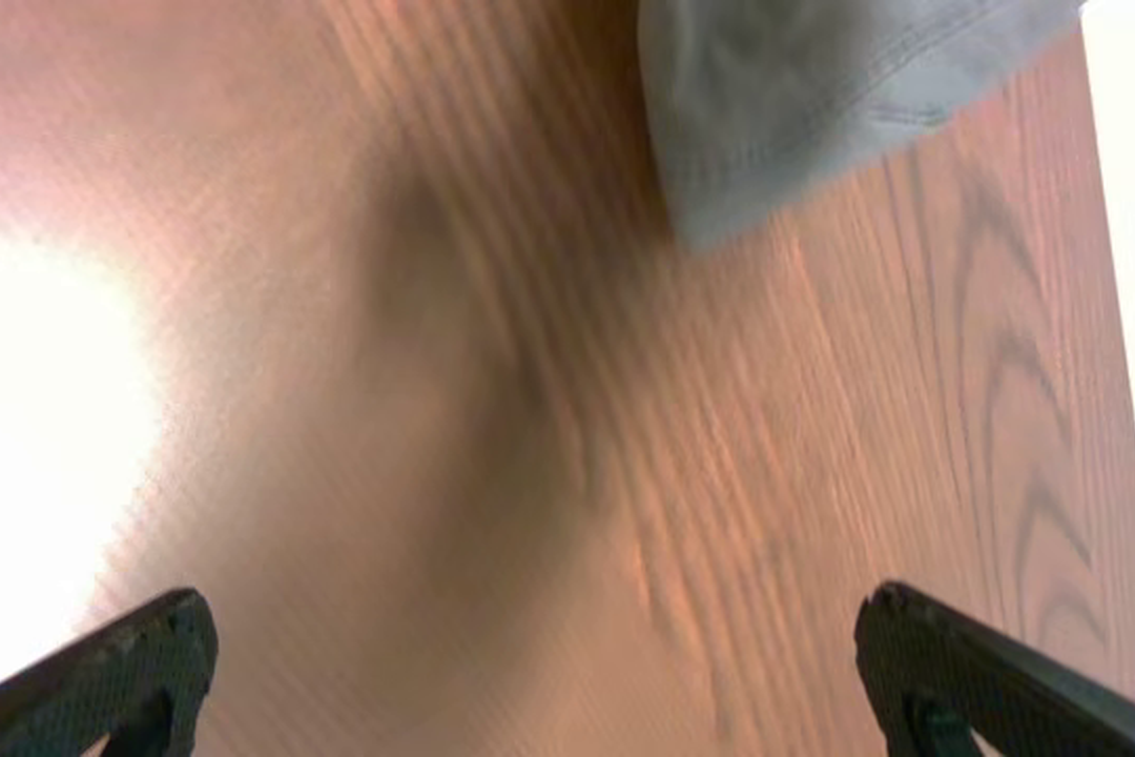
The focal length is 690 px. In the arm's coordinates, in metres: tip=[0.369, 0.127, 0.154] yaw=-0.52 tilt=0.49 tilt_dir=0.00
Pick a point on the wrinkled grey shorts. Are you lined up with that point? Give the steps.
Wrinkled grey shorts: at (795, 85)
Spot straight below the gripper: (340, 382)
Gap right in the picture: about 0.161 m
Gap up in the picture: about 0.105 m
Picture right, in the arm's axes = (cos(yaw), sin(yaw)) = (cos(-0.52), sin(-0.52)) = (0.868, -0.497)
Picture up, in the arm's axes = (-sin(yaw), cos(yaw)) = (0.497, 0.868)
Move = gap right * picture right + gap up * picture up = 0.161 * (0.868, -0.497) + 0.105 * (0.497, 0.868) = (0.192, 0.011) m
Goal = tip + move = (0.369, 0.127) + (0.192, 0.011) = (0.561, 0.138) m
Length of the move = sqrt(0.192^2 + 0.011^2) = 0.192 m
Lined up (within 0.02 m)? 0.192 >= 0.02, so no
